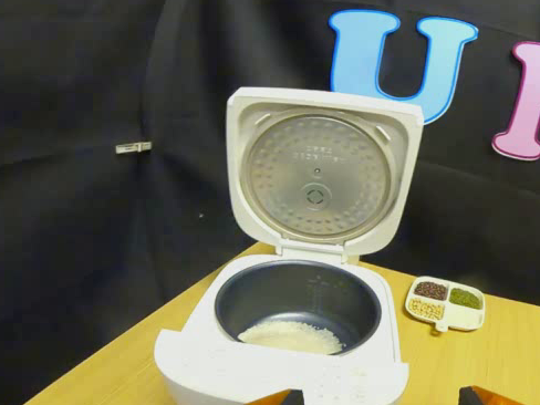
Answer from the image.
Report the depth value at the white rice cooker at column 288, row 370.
~25.4 cm
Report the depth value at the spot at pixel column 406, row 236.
~76.5 cm
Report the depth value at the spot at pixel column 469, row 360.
~44.4 cm
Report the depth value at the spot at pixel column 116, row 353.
~47.4 cm
